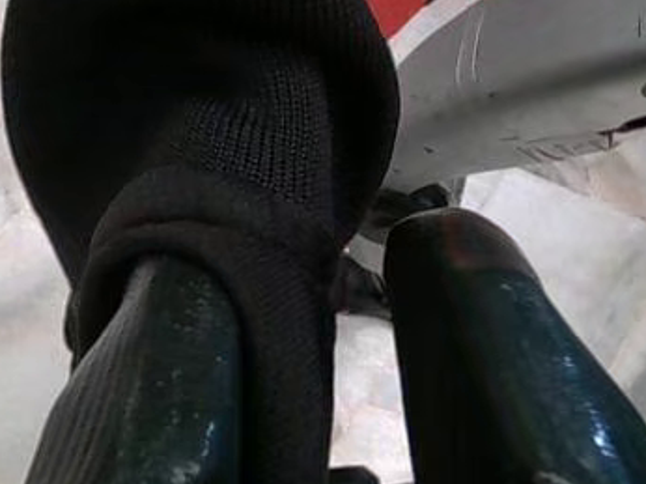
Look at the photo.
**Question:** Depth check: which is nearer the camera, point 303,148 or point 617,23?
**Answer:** point 303,148

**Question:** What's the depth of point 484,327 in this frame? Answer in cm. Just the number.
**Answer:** 7

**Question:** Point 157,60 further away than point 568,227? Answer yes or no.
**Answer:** No

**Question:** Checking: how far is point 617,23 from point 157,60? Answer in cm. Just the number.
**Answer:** 29

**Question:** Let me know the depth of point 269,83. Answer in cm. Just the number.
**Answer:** 9

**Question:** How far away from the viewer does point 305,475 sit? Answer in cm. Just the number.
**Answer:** 7

